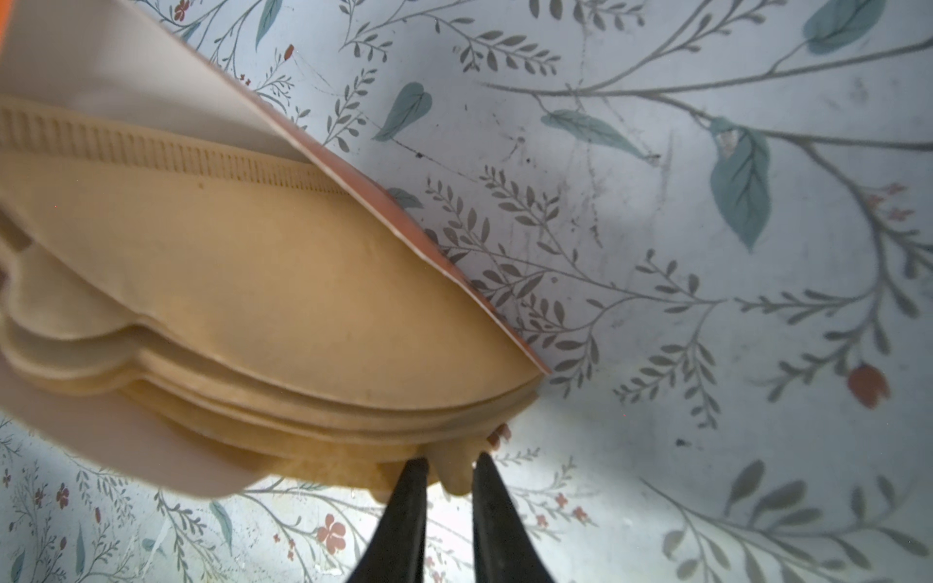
- lateral and vertical gripper move to the coffee filter seen at column 455, row 482 (centimetres; positive means right and down): +0.3, +1.2
- measured depth of the coffee filter seen at column 455, row 482 (centimetres): 10.4
